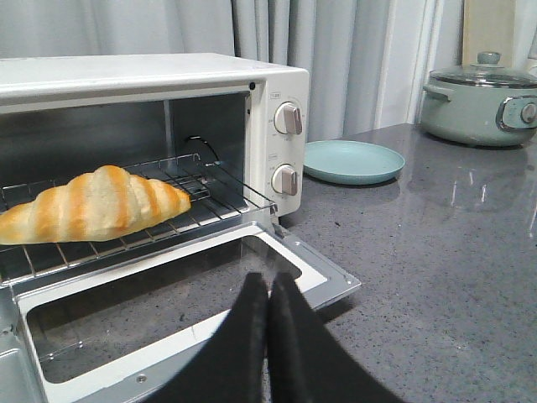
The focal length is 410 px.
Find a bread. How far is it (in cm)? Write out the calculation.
Position in the image: (109, 203)
Edges: (80, 176), (100, 240)
Size in pixels = √((100 - 80)² + (240 - 176)²) = 67 px
Real size ≈ 5.8 cm
Depth = focal length × real size / size in pixels = 410 × 5.8 / 67 = 35.5 cm
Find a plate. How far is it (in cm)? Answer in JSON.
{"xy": [336, 161], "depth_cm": 73.8}
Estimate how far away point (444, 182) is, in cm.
64.9
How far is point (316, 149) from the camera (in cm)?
76.5
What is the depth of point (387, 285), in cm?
41.9
